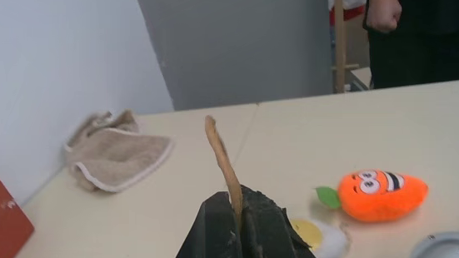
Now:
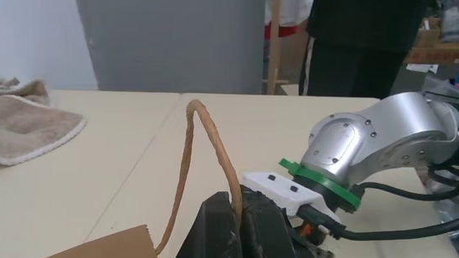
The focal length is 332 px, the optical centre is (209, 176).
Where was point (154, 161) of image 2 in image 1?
[242, 176]
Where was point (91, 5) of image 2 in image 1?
[160, 31]
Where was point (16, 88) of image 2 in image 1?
[110, 121]
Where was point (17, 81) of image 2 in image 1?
[109, 114]
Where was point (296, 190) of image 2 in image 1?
moved
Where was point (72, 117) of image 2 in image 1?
[161, 141]
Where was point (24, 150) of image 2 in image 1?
[126, 176]
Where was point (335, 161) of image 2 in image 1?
moved
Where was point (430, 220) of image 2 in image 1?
out of view
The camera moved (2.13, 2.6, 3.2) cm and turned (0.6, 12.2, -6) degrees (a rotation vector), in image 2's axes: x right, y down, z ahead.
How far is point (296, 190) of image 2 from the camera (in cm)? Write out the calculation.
Same point in image 1: it moved, so can't triangulate
Depth by eye: about 24.2 cm
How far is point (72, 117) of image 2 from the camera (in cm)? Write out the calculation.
Same point in image 1: (161, 141)
Lens distortion: small
Without the rotation = (161, 141) rotated by (-0.6, -12.2, 6) degrees = (90, 134)
Shift in x = 90 - 72 = 18 px
Pixels from centre = 90 - 209 = -119 px
Depth = (focal length * move right - pixels from centre * move ahead) / shift = (332 * 2.13 - (-119) * 3.2) / 18 = (707.16 - (-380.8)) / 18 = 1087.96 / 18 = 60.4 cm
